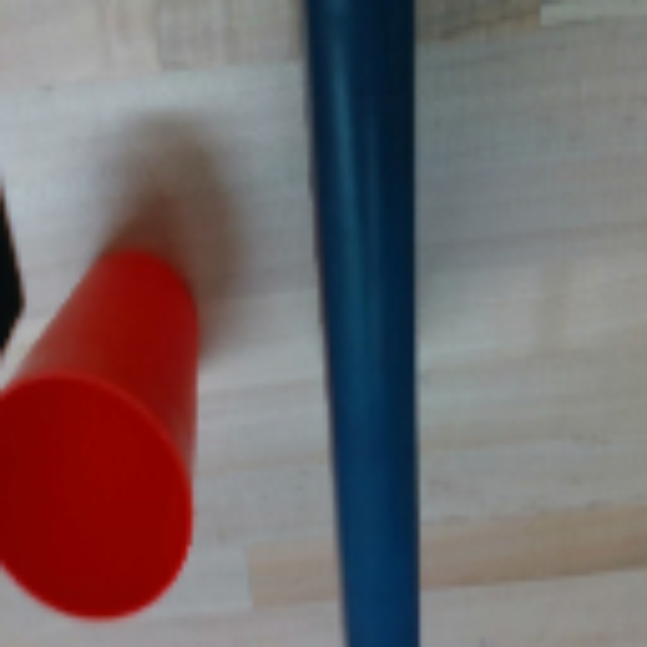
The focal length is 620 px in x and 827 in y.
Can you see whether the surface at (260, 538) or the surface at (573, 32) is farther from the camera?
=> the surface at (260, 538)
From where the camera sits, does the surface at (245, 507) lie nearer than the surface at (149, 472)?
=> no
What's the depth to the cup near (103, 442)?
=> ~26.3 cm
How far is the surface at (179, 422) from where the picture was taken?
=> ~21.3 cm
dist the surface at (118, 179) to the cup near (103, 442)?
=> ~8.2 cm
